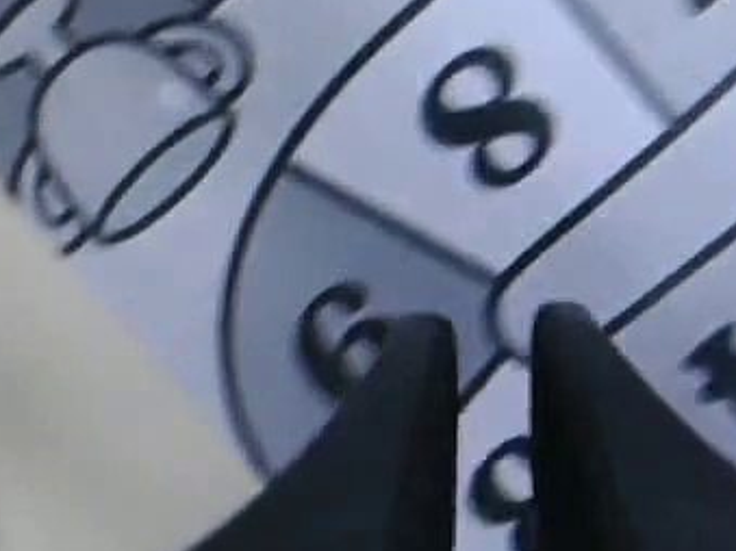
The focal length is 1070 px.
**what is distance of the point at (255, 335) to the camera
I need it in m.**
Roughly 0.197 meters

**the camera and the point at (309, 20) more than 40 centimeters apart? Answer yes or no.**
No

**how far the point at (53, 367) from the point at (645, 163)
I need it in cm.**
Roughly 11.2 centimeters

